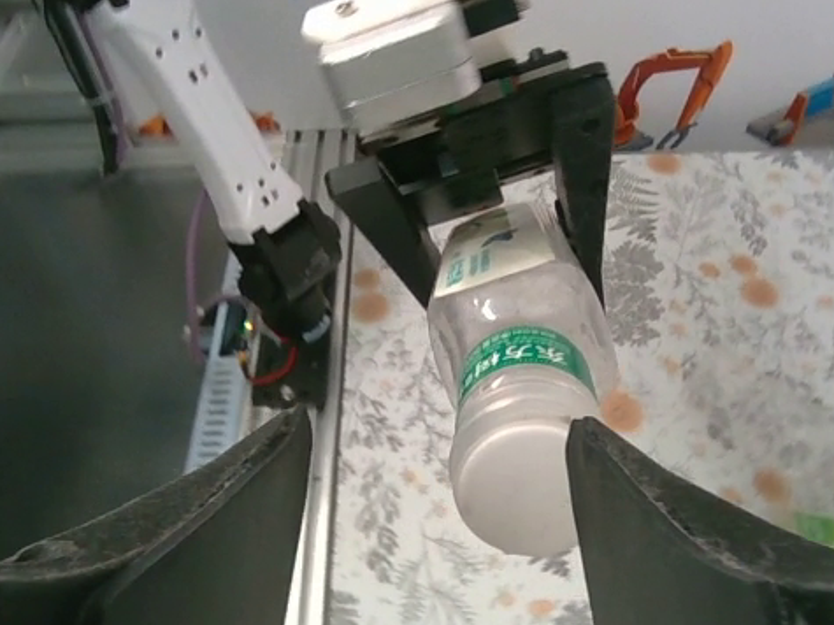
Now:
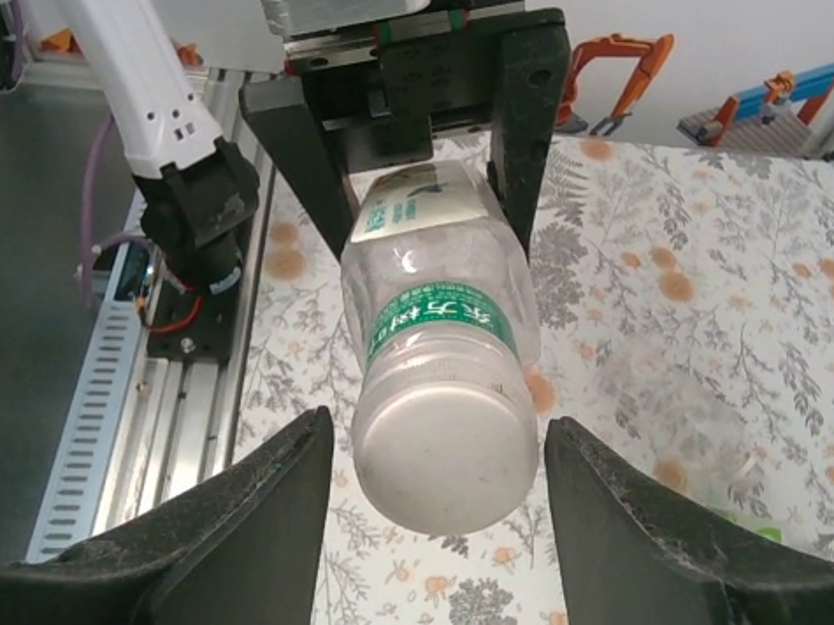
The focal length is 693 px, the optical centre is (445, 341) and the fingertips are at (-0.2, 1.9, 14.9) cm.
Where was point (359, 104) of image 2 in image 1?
[429, 168]
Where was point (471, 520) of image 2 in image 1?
[559, 543]
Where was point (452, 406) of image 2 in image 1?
[535, 441]
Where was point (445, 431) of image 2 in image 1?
[532, 464]
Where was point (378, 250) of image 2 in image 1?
[459, 302]
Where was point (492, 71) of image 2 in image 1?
[547, 123]
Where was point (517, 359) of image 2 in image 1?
[592, 392]
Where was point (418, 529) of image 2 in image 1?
[518, 554]
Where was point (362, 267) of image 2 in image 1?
[447, 318]
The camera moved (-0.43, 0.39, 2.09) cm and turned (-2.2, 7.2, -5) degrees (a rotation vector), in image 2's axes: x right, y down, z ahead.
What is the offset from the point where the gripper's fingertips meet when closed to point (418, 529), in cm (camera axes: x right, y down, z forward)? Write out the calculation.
Match in image 1: (518, 554)
Lens distortion: small
Without the rotation = (518, 554) rotated by (2.2, -7.2, 5) degrees = (413, 526)
Disparity in x = 413 − 418 = -5 px, too small to triangulate
Depth by eye ≈ 15.3 cm
Right of the camera = (x − centre x) × depth / focal length = (418 − 445) × 15.3 / 693 = -0.6 cm
Down from the camera = (y − centre y) × depth / focal length = (529 − 341) × 15.3 / 693 = 4.2 cm
From the fingertips = (right, down, depth) − fingertips = (-0.6, 4.2, 15.3) − (-0.2, 1.9, 14.9) = (-0.4, 2.3, 0.4) cm
If I closed now, would that point be between the fingertips? maybe
